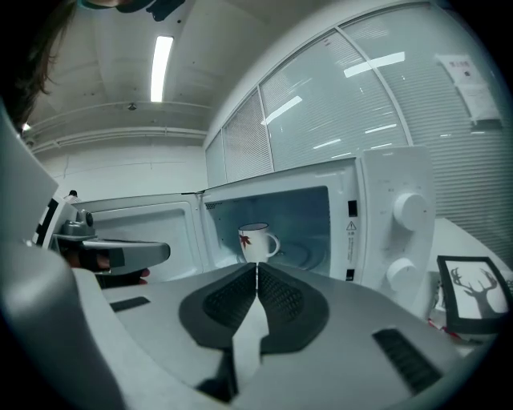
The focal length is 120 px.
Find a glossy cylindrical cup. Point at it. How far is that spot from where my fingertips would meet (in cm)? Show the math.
Where the fingertips would meet: at (248, 260), depth ≈ 10.7 cm
Glossy cylindrical cup: at (254, 241), depth ≈ 26.4 cm
Ahead = object depth − fingertip depth = 26.4 − 10.7 = 15.7 cm
Right of the fingertips ≈ 0.3 cm
Down from the fingertips ≈ 3.2 cm
Distance = √(ahead² + right² + down²) = √(15.7² + 0.3² + 3.2²) = 16.0 cm
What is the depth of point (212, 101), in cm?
215.2
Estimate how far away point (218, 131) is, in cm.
206.0
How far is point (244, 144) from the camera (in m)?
1.527
